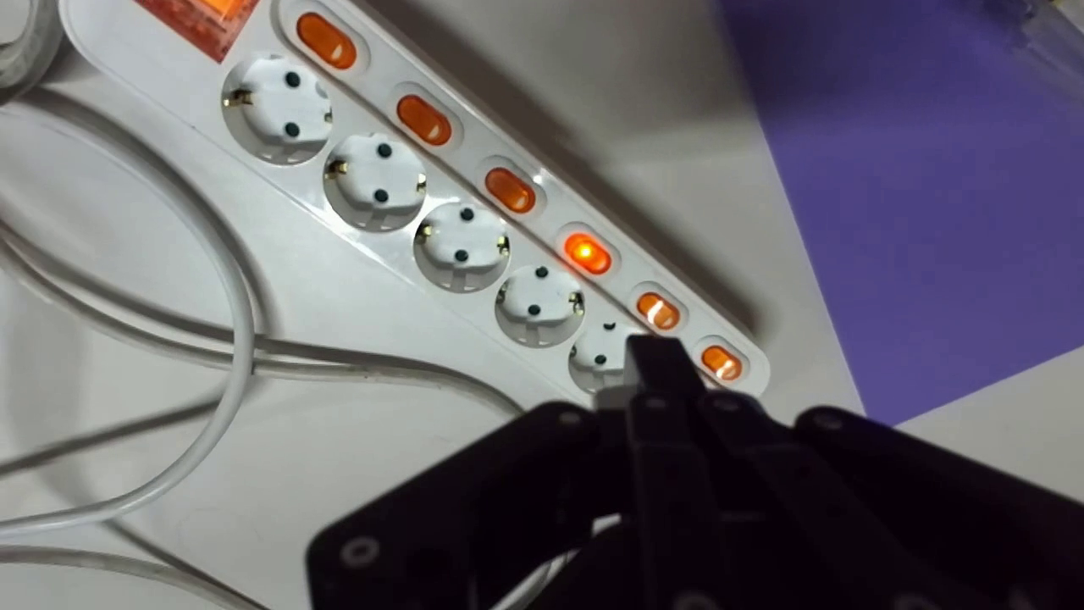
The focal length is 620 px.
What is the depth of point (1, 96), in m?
0.234
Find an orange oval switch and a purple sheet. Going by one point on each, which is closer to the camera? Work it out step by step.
Orange oval switch: at (430, 125), depth ≈ 23.4 cm
Purple sheet: at (927, 141), depth ≈ 28.5 cm
Depths: 23.4 < 28.5
Closer to the camera: orange oval switch
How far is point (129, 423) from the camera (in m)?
0.324
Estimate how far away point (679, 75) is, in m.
0.266
